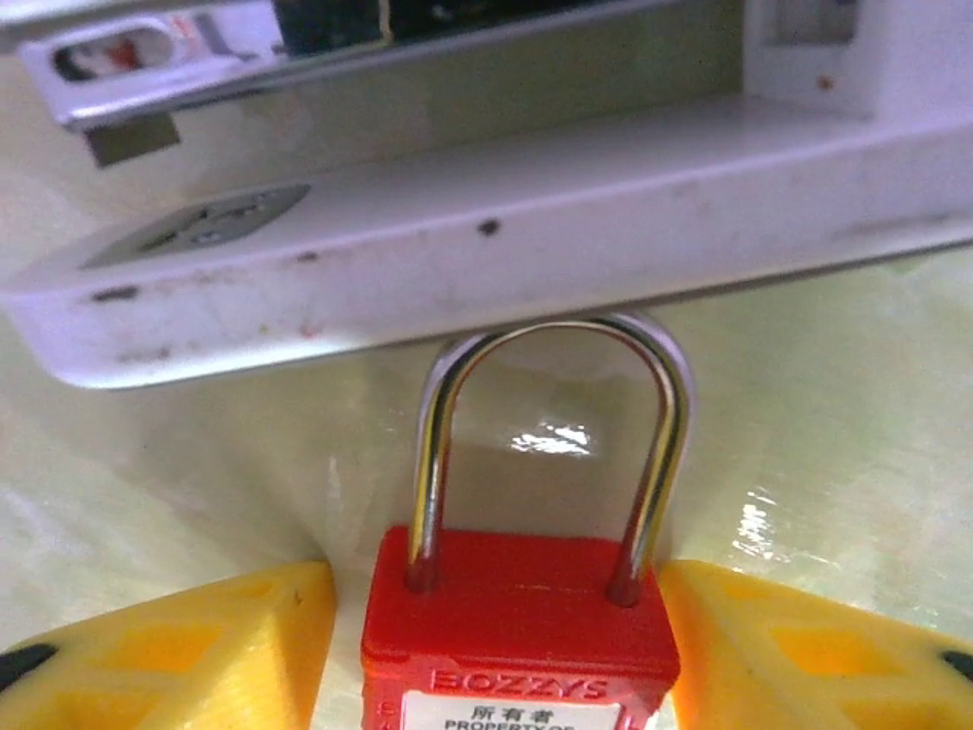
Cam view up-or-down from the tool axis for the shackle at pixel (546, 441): up
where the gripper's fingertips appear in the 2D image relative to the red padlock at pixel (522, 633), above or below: above
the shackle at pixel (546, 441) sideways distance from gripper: right: 0.3 inches
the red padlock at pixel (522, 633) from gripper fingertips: 0.9 inches
